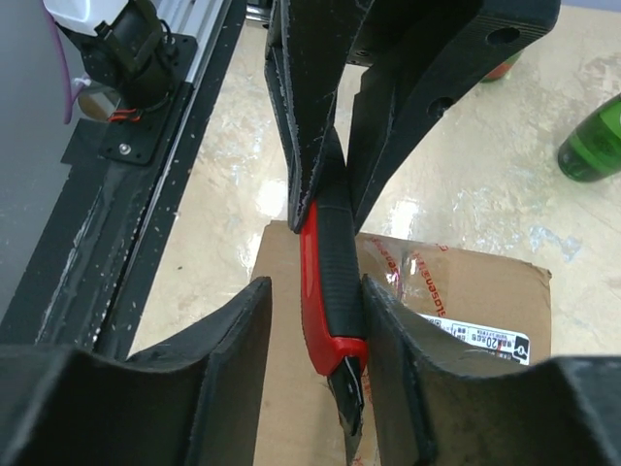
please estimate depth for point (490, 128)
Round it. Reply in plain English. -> The depth of point (490, 128) is 47 cm.
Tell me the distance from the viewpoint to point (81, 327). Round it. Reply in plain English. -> The camera is separated from point (81, 327) by 42 cm.
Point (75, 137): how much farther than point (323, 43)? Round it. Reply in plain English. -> Measured from the camera, point (75, 137) sits behind point (323, 43) by 39 cm.
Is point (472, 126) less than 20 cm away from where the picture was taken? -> no
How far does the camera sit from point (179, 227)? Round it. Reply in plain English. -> Relative to the camera, point (179, 227) sits at a depth of 46 cm.
